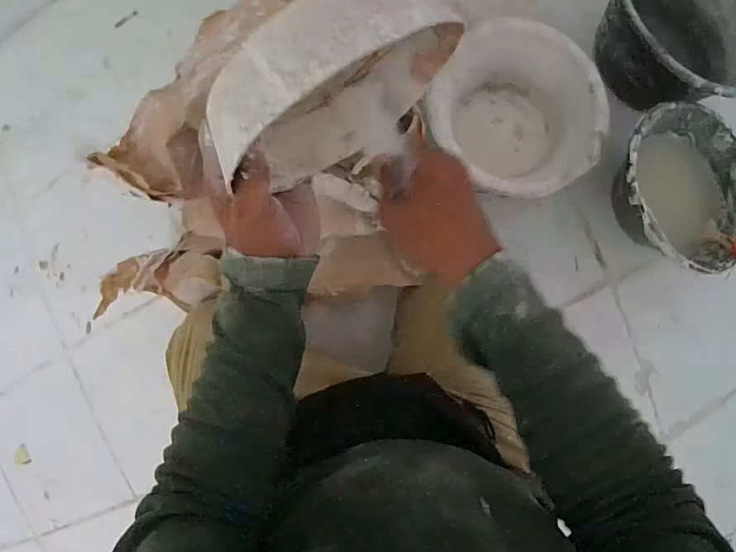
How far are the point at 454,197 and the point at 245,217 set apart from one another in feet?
0.45

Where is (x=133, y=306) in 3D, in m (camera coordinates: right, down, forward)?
(-0.382, 0.045, 0.775)

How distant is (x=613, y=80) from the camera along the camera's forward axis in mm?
776

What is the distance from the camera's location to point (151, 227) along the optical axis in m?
0.82

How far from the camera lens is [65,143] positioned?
0.81 meters

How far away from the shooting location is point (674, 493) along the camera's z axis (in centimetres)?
27.3

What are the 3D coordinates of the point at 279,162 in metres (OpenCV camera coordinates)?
(-0.062, -0.082, 0.359)

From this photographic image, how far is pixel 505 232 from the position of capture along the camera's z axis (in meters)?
0.83

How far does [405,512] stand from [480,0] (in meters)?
0.82

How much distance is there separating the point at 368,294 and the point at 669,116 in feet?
1.72

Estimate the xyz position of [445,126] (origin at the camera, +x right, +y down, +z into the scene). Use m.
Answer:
(0.104, -0.201, 0.662)

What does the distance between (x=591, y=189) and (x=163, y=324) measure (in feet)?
2.52

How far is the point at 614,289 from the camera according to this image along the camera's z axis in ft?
2.55

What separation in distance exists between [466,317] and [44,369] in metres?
0.83

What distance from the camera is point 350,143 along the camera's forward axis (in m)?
0.38

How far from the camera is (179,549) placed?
0.887 ft

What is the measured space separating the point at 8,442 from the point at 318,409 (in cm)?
76.9

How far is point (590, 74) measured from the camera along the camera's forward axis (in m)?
0.63
